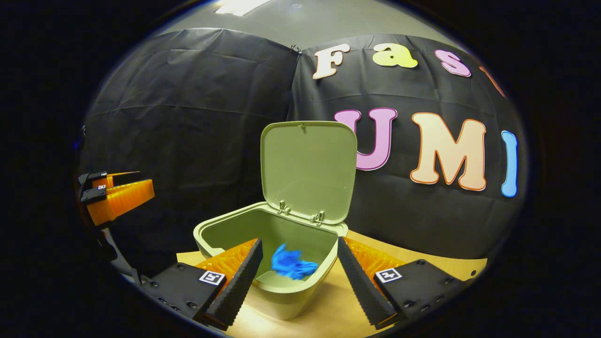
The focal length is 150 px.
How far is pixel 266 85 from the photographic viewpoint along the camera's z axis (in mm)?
708

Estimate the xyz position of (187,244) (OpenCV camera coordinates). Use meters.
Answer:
(-0.591, 0.369, 0.610)

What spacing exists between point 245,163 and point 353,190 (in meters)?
0.552

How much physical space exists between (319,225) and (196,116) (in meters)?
0.732

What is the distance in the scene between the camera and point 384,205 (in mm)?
532

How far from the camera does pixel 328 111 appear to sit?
0.669 meters

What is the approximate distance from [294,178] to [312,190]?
0.039 meters

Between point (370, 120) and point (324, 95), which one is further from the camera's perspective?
point (324, 95)

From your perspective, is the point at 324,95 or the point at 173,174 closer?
the point at 173,174

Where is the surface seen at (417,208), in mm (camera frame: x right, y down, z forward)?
(435, 101, 429)

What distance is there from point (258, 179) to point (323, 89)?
0.659 meters

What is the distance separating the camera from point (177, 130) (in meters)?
0.500

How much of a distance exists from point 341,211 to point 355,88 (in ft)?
2.152

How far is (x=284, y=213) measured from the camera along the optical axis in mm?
282

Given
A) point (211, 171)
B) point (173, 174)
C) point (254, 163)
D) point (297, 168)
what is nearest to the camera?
point (297, 168)

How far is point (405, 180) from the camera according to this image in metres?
0.461

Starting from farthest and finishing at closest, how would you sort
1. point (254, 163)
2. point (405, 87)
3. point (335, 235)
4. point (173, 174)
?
point (254, 163) > point (173, 174) > point (405, 87) > point (335, 235)

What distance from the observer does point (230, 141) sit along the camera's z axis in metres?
0.690

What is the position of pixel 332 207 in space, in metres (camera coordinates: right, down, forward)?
(0.057, 0.043, 0.244)

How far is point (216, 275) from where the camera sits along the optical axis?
0.217 ft

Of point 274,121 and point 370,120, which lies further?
point 274,121

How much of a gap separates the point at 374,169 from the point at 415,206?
0.763 ft

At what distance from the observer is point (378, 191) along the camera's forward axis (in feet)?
1.798
